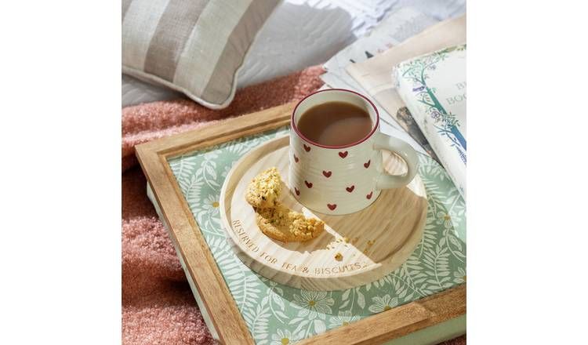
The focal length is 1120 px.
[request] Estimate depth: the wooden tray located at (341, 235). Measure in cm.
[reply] 108.1 centimeters.
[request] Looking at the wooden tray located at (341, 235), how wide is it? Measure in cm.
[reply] 19.3 centimeters.
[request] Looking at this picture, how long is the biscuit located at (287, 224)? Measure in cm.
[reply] 6.4 centimeters.
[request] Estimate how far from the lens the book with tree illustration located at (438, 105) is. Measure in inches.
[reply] 47.6 inches.
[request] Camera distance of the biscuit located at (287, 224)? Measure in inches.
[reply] 42.5 inches.
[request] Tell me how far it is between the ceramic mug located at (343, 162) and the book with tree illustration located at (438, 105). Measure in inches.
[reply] 8.3 inches.
